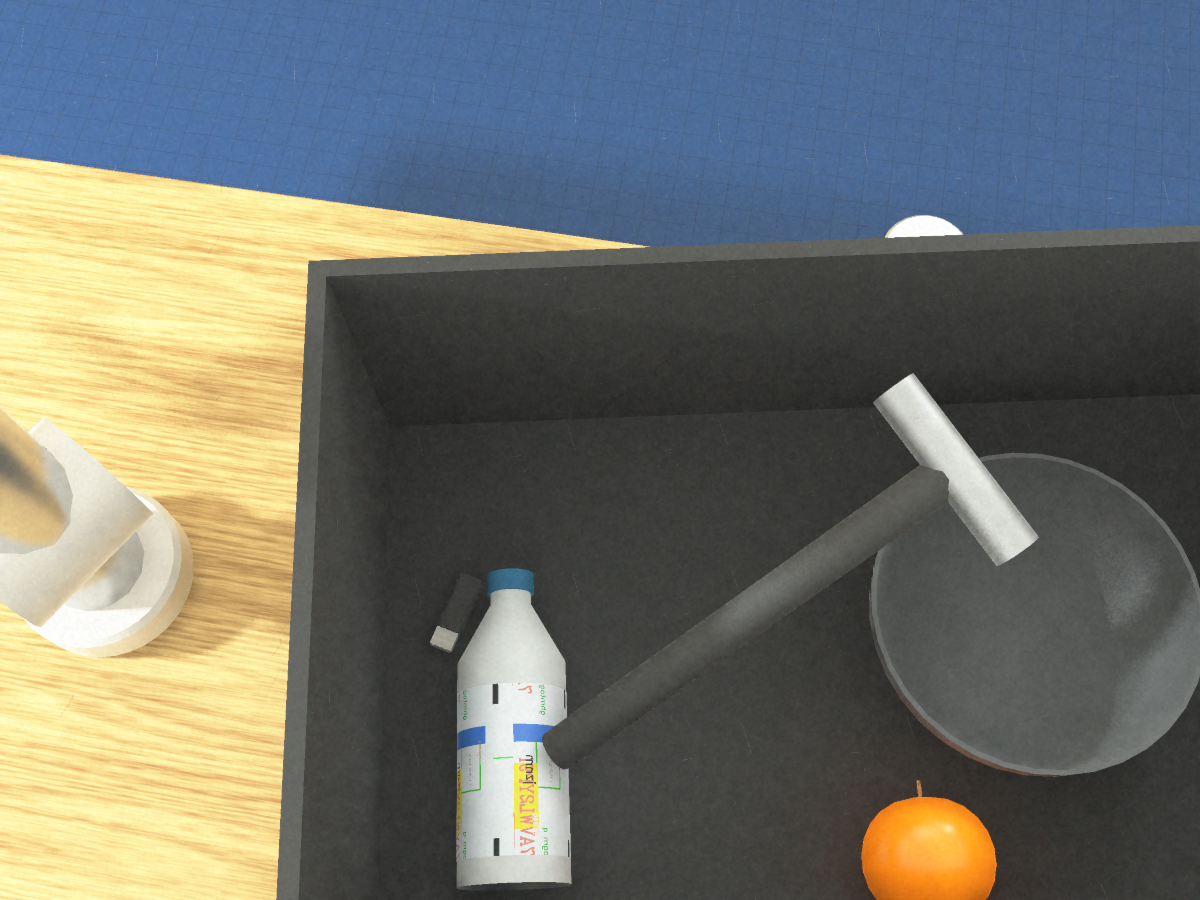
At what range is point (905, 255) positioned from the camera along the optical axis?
74.2cm

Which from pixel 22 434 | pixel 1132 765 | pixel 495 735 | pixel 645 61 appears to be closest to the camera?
pixel 22 434

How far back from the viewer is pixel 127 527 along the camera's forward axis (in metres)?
0.79

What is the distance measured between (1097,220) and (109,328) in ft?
4.07

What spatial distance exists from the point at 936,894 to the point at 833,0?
4.545 feet

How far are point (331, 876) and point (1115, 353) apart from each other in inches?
23.03

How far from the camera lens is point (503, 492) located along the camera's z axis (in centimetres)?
92.2

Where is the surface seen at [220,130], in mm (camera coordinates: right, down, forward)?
(-503, -423, 1762)

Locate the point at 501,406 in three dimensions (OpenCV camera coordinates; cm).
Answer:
(-6.8, -3.0, 91.6)

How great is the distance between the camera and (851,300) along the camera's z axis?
0.79 m

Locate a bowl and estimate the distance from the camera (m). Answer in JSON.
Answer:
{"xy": [1042, 624], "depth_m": 0.878}

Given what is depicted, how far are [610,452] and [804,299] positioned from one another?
0.21m

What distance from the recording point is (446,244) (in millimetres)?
999

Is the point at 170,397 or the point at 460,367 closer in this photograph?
the point at 460,367

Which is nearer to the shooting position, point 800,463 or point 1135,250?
point 1135,250

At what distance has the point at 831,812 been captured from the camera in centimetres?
83.9

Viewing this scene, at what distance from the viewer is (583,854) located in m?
0.83

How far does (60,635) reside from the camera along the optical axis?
85.7 cm
